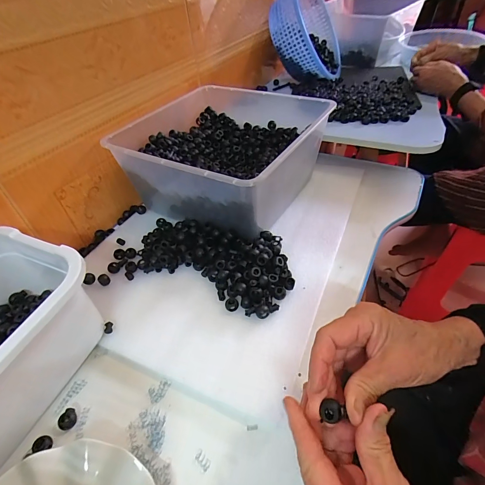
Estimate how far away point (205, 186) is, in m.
0.498
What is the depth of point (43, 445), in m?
0.306
